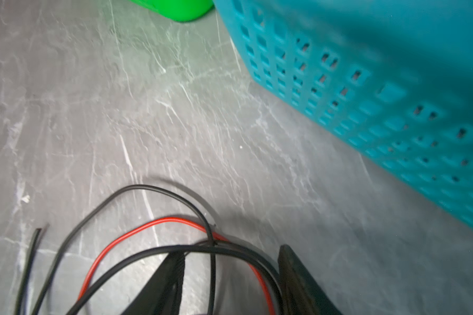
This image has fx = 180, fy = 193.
What lateral offset do the fingertips have to make up to be aligned with the green basket near (180, 10)? I need it in cm. Answer: left 5.3
Camera view: the teal basket near (383, 68) left or right of the gripper? Answer: right
Tell me how much farther the gripper must advance to line up with the green basket near (180, 10). I need it in cm. Answer: 14.0
